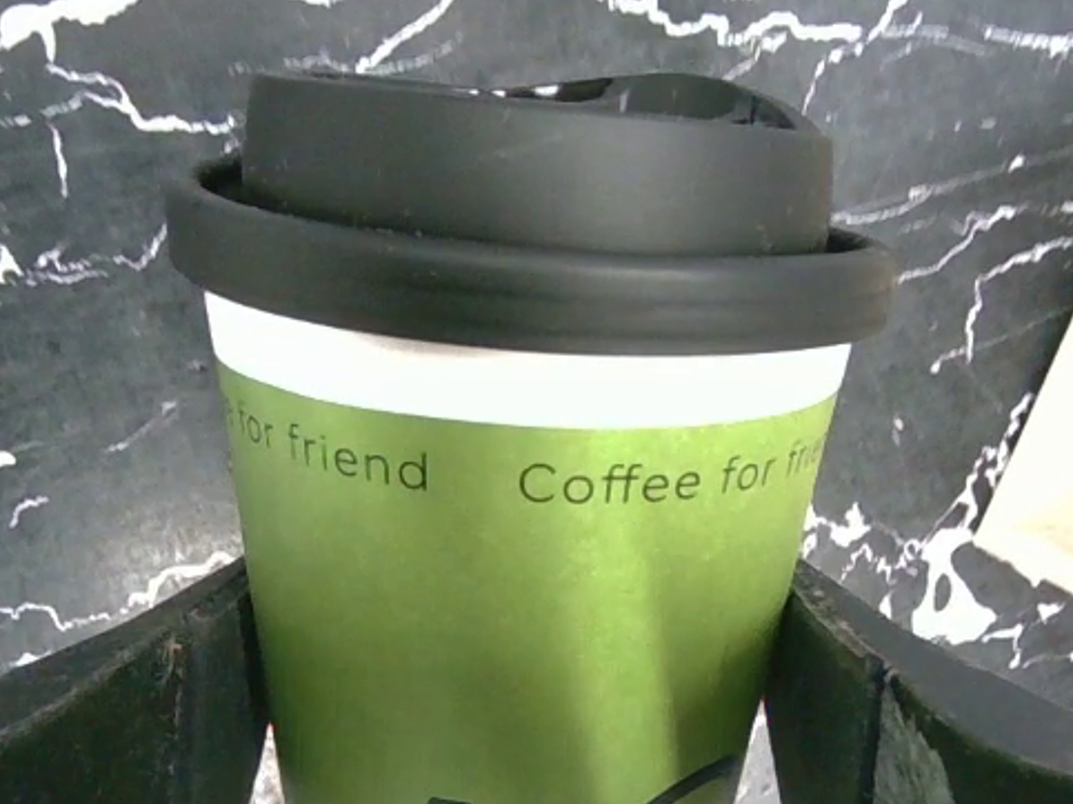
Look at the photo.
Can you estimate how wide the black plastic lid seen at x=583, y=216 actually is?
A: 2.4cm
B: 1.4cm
A
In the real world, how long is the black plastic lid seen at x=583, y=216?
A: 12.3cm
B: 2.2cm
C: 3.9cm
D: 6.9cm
D
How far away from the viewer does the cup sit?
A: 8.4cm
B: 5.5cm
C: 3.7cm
A
